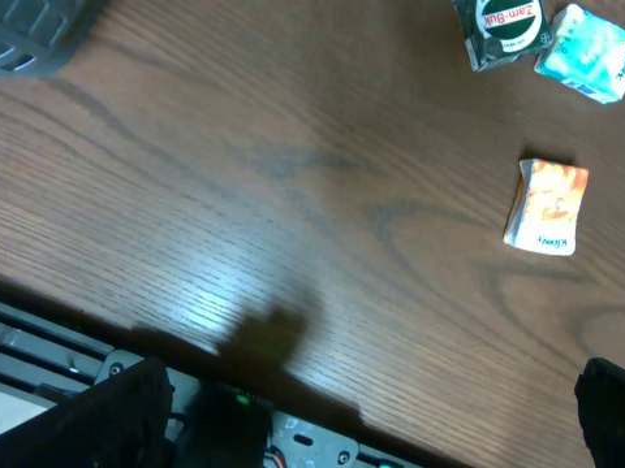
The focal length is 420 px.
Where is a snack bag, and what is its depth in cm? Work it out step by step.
Position in the image: (554, 183)
Opposite edges: (537, 252), (554, 164)
Size in pixels = sqrt((554 - 537)^2 + (252 - 164)^2) = 90 px
True size ≈ 7.2 cm
Distance = focal length * true size / size in pixels = 420 * 7.2 / 90 = 33.6 cm
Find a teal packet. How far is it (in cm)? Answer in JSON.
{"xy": [591, 57], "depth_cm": 33.7}
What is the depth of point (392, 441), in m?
0.364
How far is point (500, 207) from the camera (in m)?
0.365
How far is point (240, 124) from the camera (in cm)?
32.5
